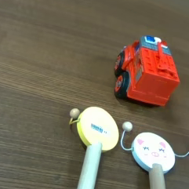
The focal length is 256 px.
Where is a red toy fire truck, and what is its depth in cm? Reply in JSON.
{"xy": [148, 72], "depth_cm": 28.2}
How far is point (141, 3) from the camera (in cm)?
56.3
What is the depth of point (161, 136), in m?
0.315
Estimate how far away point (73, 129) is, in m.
0.281
